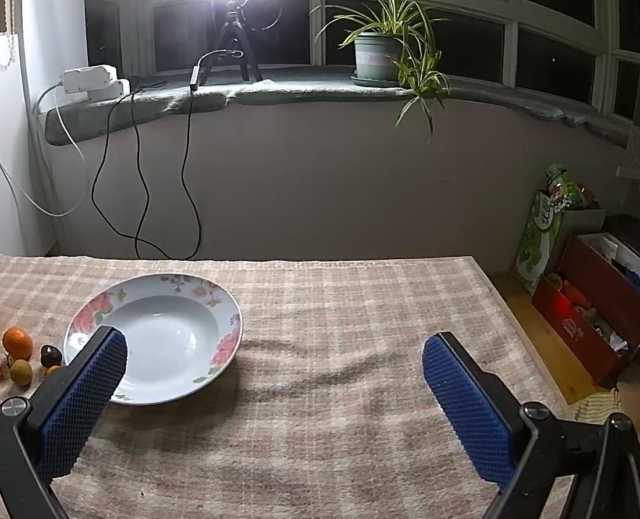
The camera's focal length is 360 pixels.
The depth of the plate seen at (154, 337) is 0.331 m.
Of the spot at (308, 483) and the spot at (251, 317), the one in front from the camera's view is the spot at (308, 483).
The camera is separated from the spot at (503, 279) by 0.890 m.
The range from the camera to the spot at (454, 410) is 0.091 m.
